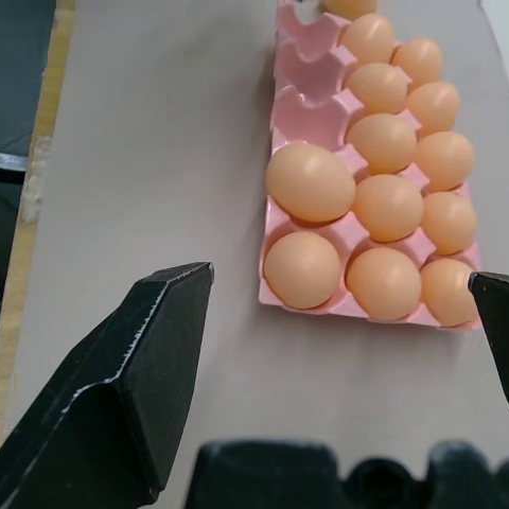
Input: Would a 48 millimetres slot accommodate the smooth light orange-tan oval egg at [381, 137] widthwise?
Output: yes
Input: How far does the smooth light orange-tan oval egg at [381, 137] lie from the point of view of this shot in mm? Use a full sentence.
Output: Relative to the camera, the smooth light orange-tan oval egg at [381, 137] sits at a depth of 249 millimetres.
